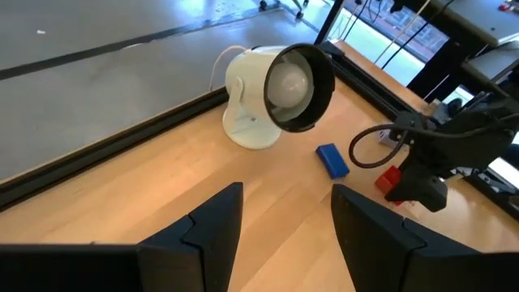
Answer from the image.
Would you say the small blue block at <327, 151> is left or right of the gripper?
For the small blue block at <327, 151>, it's right.
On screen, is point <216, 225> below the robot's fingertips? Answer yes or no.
Yes.
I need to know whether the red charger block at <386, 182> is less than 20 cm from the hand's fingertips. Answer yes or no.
No
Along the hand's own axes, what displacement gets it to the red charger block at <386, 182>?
Go 20.7 cm right, 15.6 cm down and 31.5 cm forward.
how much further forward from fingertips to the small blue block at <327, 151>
About 33.9 cm along the axis.
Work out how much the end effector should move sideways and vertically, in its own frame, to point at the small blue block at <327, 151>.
Aligning the claw with the small blue block at <327, 151> in the gripper's own frame takes 10.4 cm right and 10.7 cm down.
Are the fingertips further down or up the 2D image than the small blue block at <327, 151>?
In the 2D image, the fingertips appear further down.
